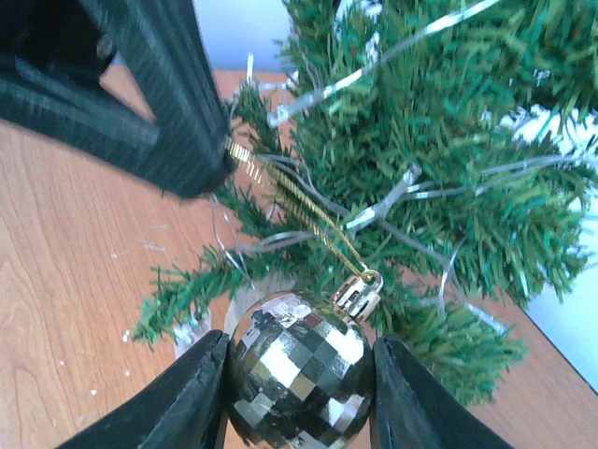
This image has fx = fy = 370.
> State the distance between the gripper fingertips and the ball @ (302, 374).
0.017 metres
